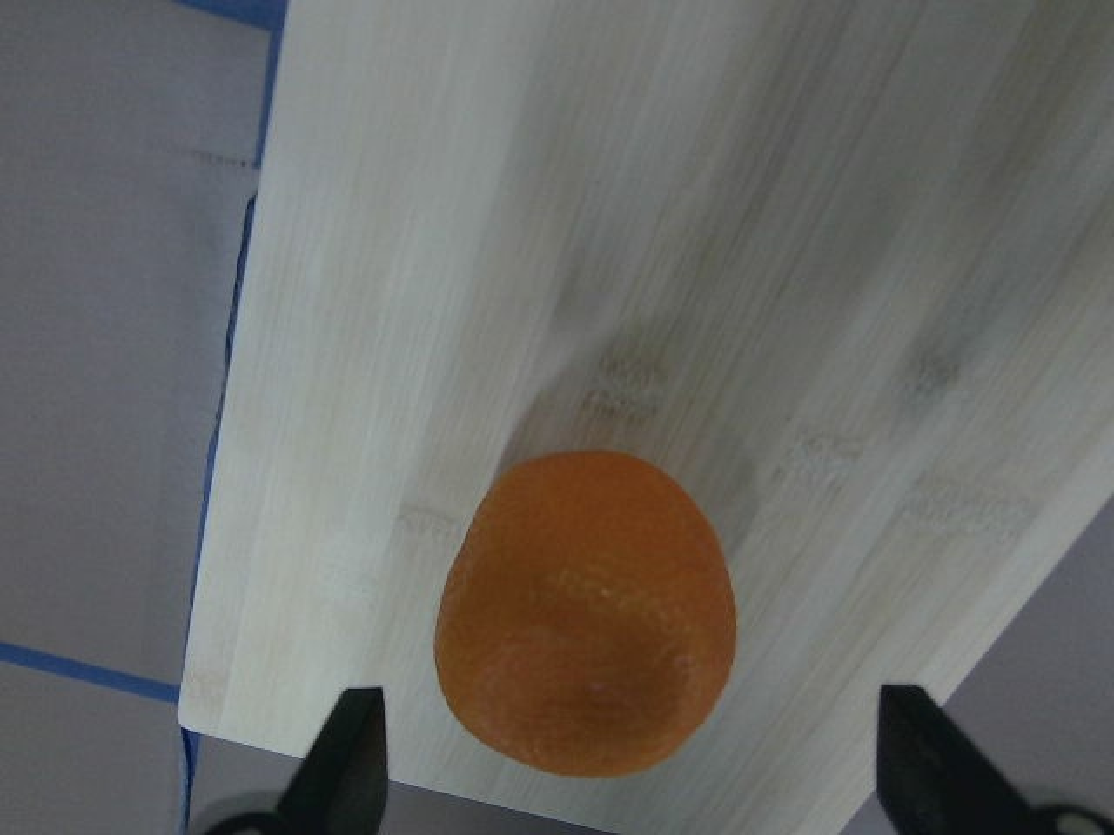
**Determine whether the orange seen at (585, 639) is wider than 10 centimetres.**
nope

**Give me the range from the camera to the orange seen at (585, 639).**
around 16.0 centimetres

